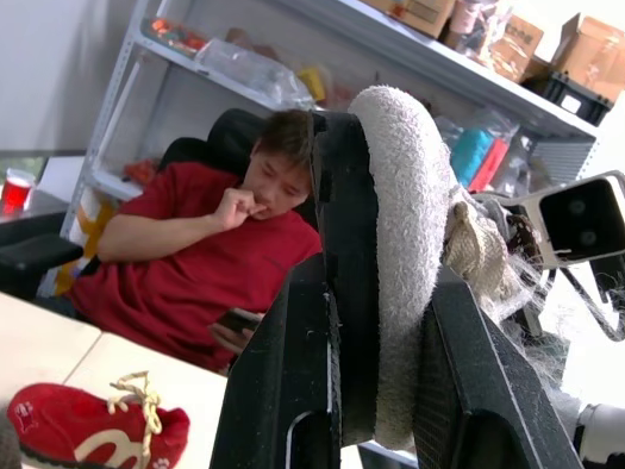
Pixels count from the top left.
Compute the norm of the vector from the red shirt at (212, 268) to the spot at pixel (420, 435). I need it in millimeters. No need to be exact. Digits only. 925
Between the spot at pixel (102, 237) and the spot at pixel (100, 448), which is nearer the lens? spot at pixel (100, 448)
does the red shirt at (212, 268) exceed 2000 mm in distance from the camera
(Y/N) N
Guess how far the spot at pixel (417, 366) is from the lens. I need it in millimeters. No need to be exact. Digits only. 76
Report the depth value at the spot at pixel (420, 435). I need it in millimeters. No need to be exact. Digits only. 74
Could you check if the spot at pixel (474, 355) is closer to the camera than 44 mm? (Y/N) N
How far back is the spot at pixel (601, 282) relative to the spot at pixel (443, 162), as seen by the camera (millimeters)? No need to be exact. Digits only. 166
